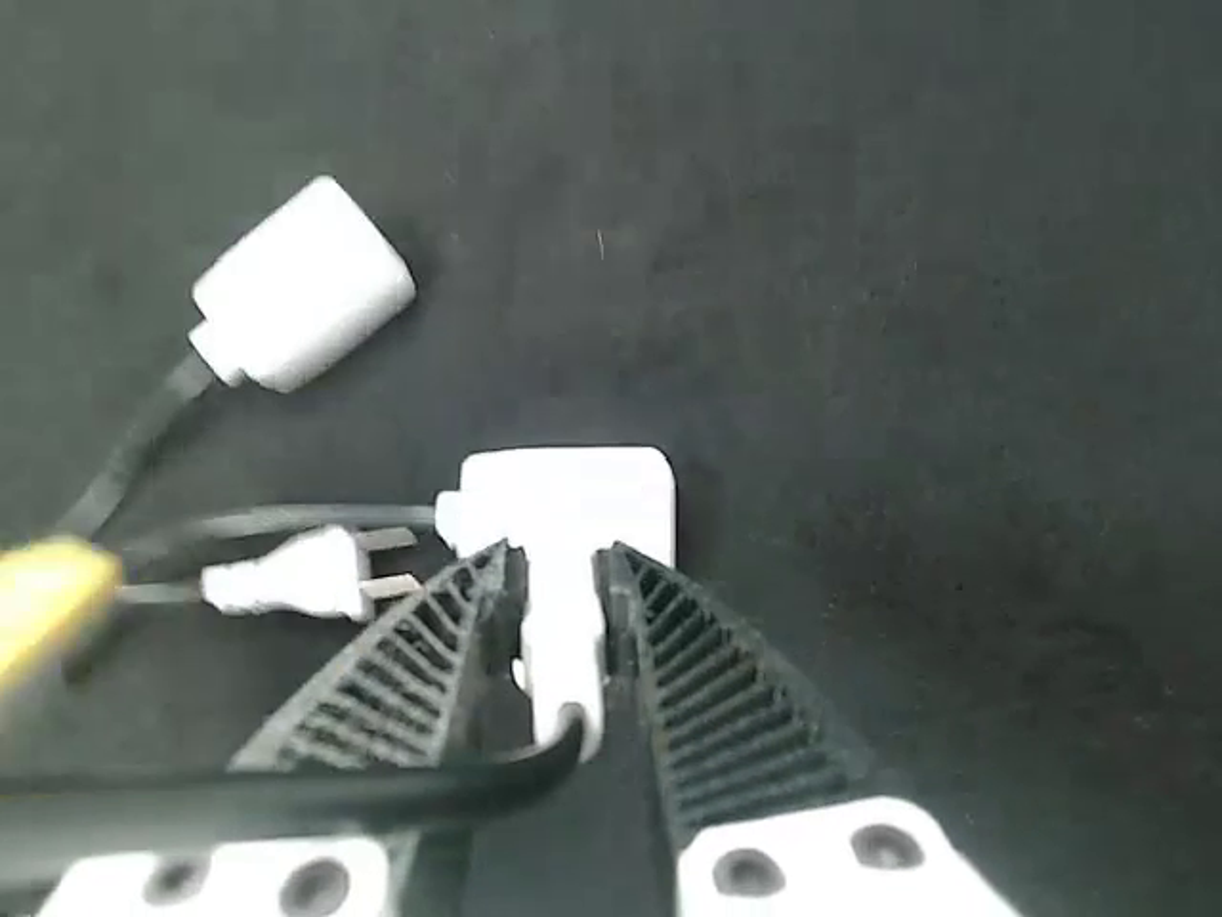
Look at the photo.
End to end, the white plug near (312, 281) spans about six centimetres.
The range from the camera to the white plug near (312, 281) is twenty-two centimetres.
